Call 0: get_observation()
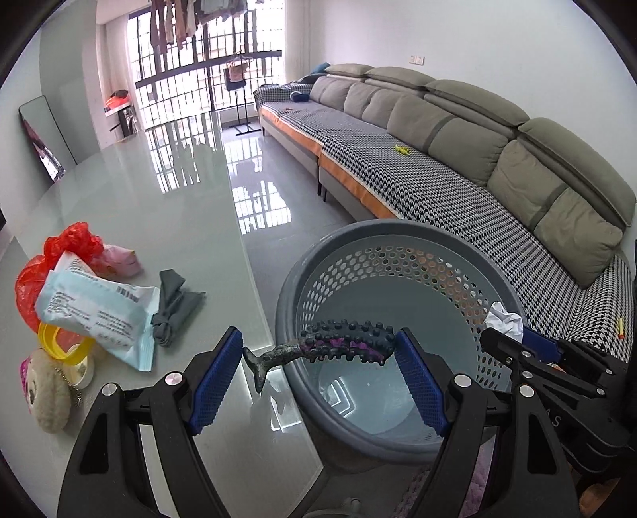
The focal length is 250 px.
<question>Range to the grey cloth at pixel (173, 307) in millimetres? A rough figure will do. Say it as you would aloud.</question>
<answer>one hundred sixty-two millimetres</answer>
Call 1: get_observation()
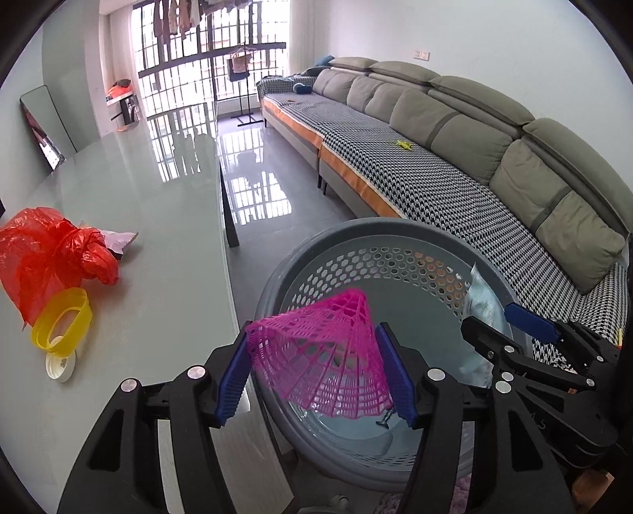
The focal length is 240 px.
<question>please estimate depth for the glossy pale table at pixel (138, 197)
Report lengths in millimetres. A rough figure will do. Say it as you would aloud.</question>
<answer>two hundred fifty-eight millimetres</answer>
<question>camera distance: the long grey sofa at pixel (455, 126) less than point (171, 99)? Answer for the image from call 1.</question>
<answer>yes</answer>
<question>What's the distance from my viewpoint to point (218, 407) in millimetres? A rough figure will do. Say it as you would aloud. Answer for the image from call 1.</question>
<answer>sixty-two millimetres</answer>
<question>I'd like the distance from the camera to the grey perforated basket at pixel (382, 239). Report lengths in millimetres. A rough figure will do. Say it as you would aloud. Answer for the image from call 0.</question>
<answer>two hundred ninety-seven millimetres</answer>
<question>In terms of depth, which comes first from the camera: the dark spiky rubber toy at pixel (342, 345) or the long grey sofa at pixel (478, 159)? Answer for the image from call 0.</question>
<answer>the dark spiky rubber toy</answer>
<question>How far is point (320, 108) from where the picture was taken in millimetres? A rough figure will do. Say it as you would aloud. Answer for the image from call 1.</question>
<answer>one thousand six hundred twenty millimetres</answer>
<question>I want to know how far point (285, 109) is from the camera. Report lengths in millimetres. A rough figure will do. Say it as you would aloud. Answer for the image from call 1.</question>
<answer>one thousand six hundred thirty-five millimetres</answer>
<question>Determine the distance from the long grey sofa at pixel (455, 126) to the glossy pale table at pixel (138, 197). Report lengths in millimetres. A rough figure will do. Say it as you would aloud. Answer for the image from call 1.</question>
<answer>one thousand three hundred ninety-nine millimetres</answer>
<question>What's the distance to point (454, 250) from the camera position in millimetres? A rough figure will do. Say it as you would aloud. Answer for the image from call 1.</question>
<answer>two hundred fifty-two millimetres</answer>
